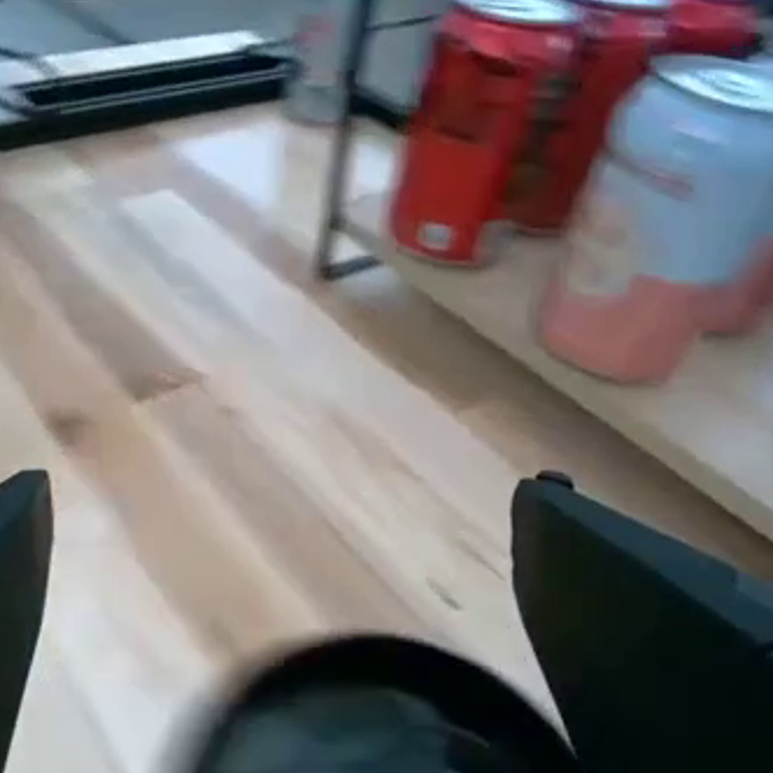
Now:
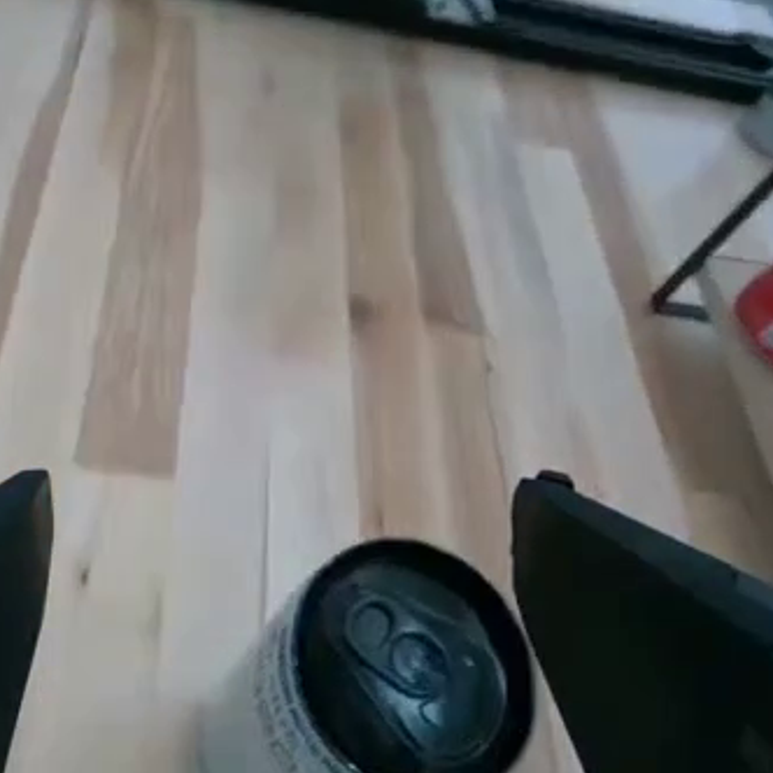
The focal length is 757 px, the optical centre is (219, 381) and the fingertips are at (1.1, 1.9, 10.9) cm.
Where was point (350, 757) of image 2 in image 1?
out of view
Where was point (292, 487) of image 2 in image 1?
[101, 662]
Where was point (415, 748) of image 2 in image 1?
out of view
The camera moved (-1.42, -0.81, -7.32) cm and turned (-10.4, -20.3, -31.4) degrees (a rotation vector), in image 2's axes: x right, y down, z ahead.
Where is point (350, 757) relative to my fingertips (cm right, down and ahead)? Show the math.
Same point in image 1: out of view, so can't triangulate
Estimated depth ≈ 15.2 cm
Right of the camera = (x - centre x) × depth / focal length = (350 - 219) × 15.2 / 757 = 2.6 cm
Down from the camera = (y - centre y) × depth / focal length = (757 - 381) × 15.2 / 757 = 7.5 cm
Offset = (right, down, depth) - fingertips = (2.6, 7.5, 15.2) - (1.1, 1.9, 10.9) = (1.5, 5.6, 4.3) cm
Between the fingers? no
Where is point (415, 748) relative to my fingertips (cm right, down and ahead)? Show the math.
Same point in image 1: out of view, so can't triangulate
Estimated depth ≈ 15.2 cm
Right of the camera = (x - centre x) × depth / focal length = (415 - 219) × 15.2 / 757 = 3.9 cm
Down from the camera = (y - centre y) × depth / focal length = (748 - 381) × 15.2 / 757 = 7.4 cm
Offset = (right, down, depth) - fingertips = (3.9, 7.4, 15.2) - (1.1, 1.9, 10.9) = (2.8, 5.5, 4.3) cm
Between the fingers? no
